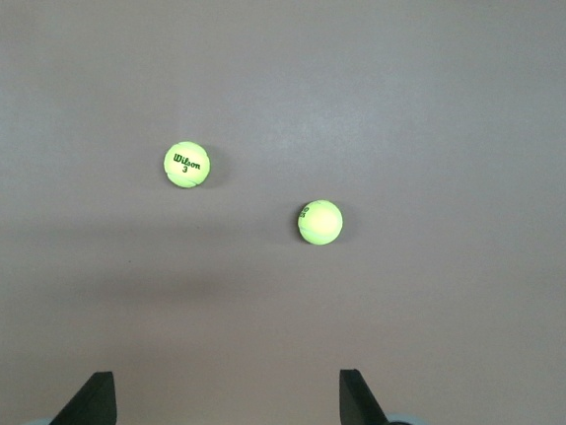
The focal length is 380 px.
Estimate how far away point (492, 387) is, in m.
0.684
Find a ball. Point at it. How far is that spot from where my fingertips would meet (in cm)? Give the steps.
Where the fingertips would meet: pixel (227, 377), depth ≈ 16.4 cm
Ball: pixel (187, 165), depth ≈ 55.5 cm
Forward = object depth - fingertip depth = 55.5 - 16.4 = 39.1 cm
Right of the fingertips ≈ -8.3 cm
Down from the fingertips ≈ -16.6 cm
Distance = sqrt(forward^2 + right^2 + down^2) = sqrt(39.1^2 + (-8.3)^2 + (-16.6)^2) = 43.3 cm
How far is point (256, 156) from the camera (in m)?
0.612
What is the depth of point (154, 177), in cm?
61.9
